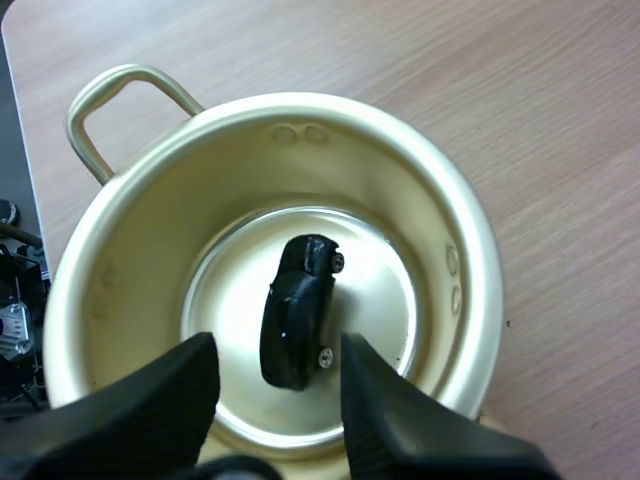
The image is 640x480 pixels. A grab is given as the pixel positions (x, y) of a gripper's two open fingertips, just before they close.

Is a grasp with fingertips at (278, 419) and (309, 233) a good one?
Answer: Yes

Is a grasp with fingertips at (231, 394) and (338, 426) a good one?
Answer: No

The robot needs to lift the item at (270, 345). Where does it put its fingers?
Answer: [[254, 310], [357, 330]]

